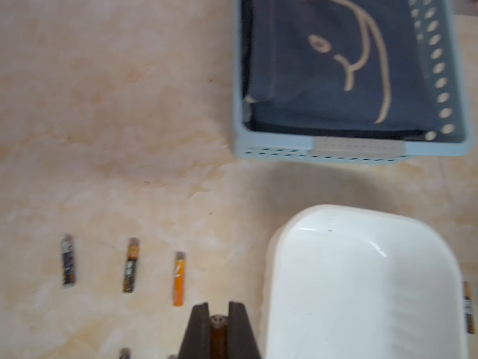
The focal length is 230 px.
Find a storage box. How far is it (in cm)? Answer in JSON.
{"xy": [361, 303], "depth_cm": 24.6}
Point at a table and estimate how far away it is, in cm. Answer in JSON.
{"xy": [65, 163], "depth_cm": 25.1}
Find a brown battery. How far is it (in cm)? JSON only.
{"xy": [218, 338], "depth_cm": 7.7}
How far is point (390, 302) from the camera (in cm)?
24.5
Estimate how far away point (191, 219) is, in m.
0.250
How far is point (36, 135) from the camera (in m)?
0.254
